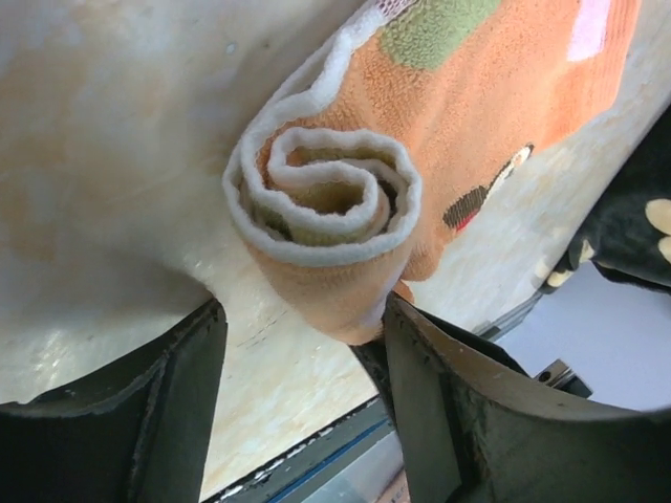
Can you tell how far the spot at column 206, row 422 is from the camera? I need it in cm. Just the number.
12.2
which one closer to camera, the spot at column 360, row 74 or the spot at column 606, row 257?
spot at column 360, row 74
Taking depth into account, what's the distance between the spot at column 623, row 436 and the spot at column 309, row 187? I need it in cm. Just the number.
7.6
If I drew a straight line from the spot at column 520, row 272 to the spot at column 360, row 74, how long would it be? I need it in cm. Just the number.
47.4
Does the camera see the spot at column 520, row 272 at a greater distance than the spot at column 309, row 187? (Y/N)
Y.
